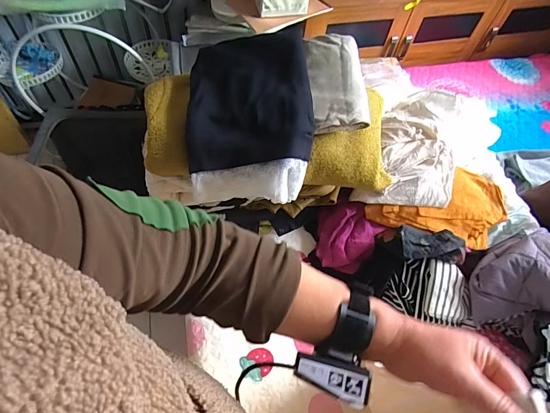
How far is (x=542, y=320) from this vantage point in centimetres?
85.7

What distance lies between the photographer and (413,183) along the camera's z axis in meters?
0.94

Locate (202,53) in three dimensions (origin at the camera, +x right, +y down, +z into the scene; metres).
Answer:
(-0.173, -0.362, 0.818)

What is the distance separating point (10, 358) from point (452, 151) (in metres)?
1.06

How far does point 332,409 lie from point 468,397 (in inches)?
22.68

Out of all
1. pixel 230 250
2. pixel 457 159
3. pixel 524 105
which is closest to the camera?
pixel 230 250

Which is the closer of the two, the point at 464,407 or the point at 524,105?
the point at 464,407

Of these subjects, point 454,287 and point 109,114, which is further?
point 109,114

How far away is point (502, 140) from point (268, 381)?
1.20m

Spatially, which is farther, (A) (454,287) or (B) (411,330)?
(A) (454,287)

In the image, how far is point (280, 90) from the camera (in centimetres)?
72.1

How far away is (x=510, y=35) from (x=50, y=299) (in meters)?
2.07

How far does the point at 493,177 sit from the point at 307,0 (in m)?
0.77

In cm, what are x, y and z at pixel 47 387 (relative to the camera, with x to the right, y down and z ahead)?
(-8.7, 6.9, 12.9)

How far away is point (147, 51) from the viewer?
4.624ft

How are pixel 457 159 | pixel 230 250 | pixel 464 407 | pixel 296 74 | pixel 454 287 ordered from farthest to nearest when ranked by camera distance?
1. pixel 457 159
2. pixel 454 287
3. pixel 296 74
4. pixel 464 407
5. pixel 230 250

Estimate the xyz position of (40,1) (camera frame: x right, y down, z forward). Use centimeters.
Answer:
(-71.3, -62.0, 101.3)

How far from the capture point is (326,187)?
0.94 meters

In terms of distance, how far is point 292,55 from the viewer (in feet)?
2.47

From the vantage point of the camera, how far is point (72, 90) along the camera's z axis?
158.1 cm

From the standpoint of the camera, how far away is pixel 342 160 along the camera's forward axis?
2.554 ft

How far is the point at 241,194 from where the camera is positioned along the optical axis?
791 millimetres

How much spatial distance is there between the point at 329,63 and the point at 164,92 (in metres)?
0.39
